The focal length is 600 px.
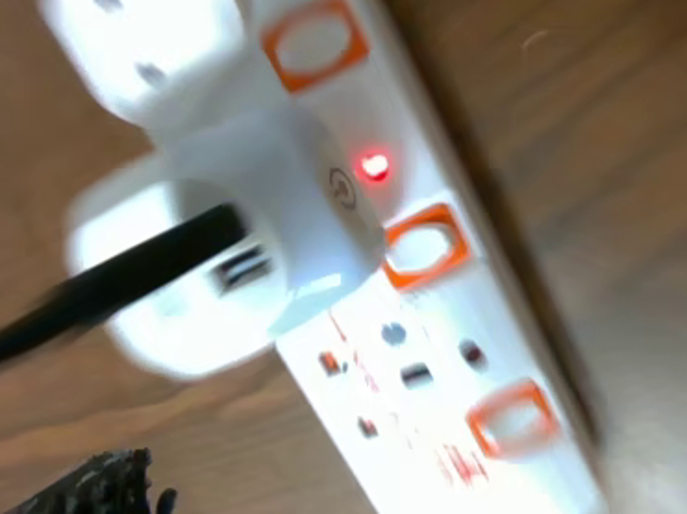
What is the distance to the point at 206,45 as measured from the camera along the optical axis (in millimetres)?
138

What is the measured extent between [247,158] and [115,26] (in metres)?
0.057

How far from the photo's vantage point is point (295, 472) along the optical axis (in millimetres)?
224

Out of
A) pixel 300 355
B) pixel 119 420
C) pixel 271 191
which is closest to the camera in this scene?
pixel 271 191

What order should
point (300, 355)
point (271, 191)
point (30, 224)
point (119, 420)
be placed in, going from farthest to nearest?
point (119, 420) → point (30, 224) → point (300, 355) → point (271, 191)

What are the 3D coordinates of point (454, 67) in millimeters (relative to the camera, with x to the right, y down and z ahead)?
(29, -48, 151)

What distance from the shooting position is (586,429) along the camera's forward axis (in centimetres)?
17.6

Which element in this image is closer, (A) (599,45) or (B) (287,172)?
(B) (287,172)

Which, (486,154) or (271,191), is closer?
(271,191)

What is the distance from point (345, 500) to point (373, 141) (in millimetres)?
141

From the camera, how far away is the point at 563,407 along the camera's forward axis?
0.160m

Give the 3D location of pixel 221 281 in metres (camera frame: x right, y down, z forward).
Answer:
(-0.024, 0.005, 0.128)

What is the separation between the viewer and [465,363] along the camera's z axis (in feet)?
0.504

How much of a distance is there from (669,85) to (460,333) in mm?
79

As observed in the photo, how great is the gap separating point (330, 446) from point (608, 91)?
14.7cm

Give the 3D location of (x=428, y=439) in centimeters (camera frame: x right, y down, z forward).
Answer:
(2.4, 5.1, 16.7)

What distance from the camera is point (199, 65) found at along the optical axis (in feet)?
0.464

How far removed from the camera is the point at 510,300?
153mm

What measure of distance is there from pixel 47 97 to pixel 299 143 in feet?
0.386

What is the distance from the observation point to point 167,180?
12.1 centimetres

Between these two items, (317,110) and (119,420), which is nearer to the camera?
(317,110)

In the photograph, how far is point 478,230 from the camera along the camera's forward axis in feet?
0.495
